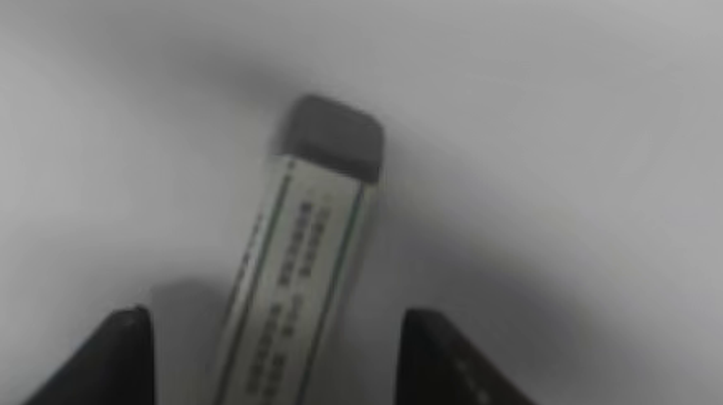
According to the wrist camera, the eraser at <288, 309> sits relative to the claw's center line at 0.6 cm up.
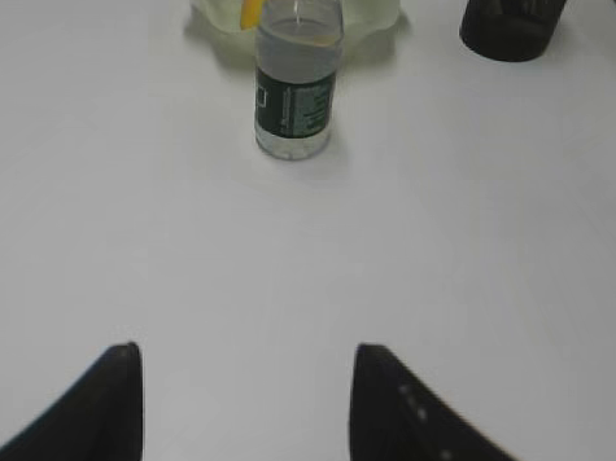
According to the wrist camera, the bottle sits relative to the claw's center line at 1.8 cm up.
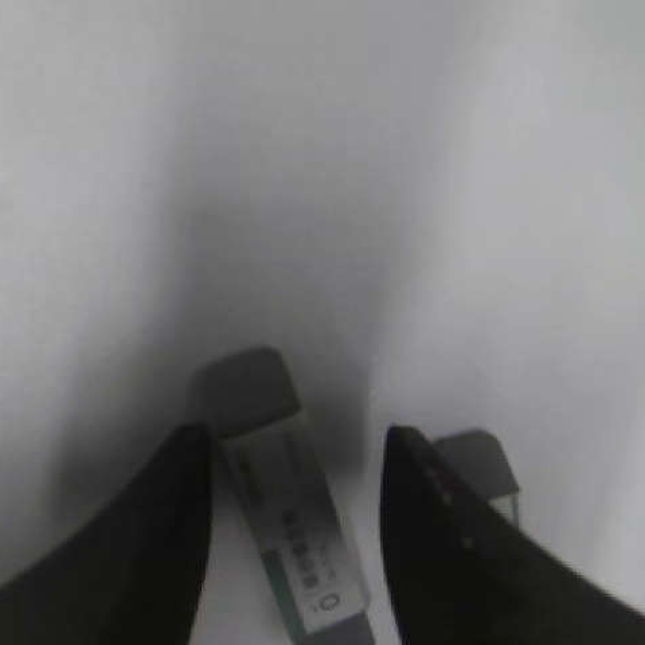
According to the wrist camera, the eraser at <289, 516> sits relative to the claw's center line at 0.7 cm down.
